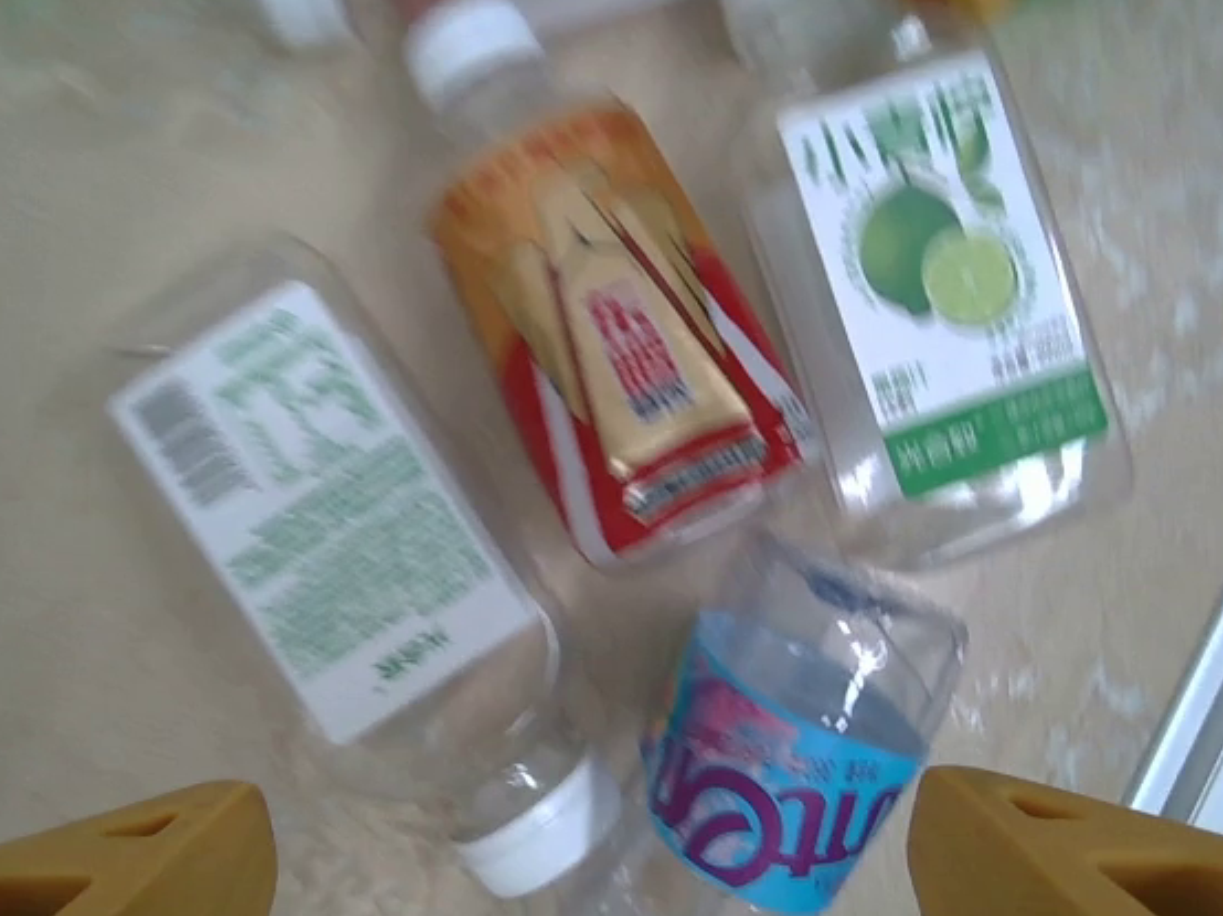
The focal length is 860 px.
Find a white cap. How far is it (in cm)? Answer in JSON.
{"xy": [552, 837], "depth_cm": 19.2}
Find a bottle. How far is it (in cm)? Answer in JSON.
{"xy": [901, 224], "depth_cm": 19.7}
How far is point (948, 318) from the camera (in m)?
0.197
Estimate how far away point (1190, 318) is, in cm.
24.2
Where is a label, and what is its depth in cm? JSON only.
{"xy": [299, 473], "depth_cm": 19.1}
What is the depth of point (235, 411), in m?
0.190
